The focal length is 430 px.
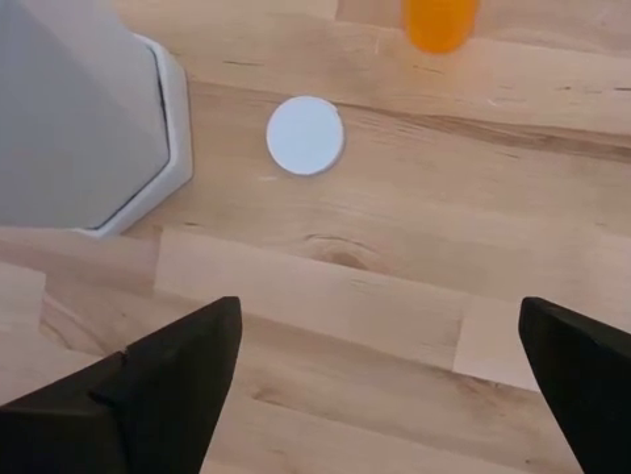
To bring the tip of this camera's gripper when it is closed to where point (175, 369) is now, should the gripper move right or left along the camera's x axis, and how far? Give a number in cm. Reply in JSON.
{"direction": "left", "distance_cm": 4.2}

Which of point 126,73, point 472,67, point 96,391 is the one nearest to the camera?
point 96,391

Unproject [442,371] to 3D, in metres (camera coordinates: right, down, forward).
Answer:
(0.073, 0.077, 0.239)

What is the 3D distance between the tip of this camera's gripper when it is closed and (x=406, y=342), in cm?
14.6

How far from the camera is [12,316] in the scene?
306 mm

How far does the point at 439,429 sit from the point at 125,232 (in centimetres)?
22.9

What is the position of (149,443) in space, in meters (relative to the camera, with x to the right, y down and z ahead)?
(-0.026, 0.032, 0.068)

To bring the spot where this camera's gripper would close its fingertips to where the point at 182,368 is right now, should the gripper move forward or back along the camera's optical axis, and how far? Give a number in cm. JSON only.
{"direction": "back", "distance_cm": 3.1}

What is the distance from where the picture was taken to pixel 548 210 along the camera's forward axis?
22.3 centimetres

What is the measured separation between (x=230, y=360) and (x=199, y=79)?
0.707ft

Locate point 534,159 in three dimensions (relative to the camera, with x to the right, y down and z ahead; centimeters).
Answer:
(11.9, -4.2, 22.4)

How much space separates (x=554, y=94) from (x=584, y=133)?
0.088ft

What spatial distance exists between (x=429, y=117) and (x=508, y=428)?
18.1 centimetres

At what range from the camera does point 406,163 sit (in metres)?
0.240

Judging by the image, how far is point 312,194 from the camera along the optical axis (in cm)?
25.4

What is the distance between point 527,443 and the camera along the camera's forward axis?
0.229m

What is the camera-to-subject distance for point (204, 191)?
270mm

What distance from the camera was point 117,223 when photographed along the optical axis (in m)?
0.260

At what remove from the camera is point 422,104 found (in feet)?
0.779

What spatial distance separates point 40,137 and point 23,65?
29mm

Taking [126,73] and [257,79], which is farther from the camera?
[257,79]

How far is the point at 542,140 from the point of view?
22.3 centimetres

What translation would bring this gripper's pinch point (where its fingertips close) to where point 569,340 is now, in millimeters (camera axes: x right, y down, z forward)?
(33, 2, -25)

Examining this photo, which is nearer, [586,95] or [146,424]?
[146,424]

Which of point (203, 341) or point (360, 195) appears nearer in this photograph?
point (203, 341)

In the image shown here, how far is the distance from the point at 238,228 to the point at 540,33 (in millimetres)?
203

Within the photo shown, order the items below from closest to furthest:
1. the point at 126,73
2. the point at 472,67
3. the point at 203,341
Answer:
the point at 203,341
the point at 126,73
the point at 472,67
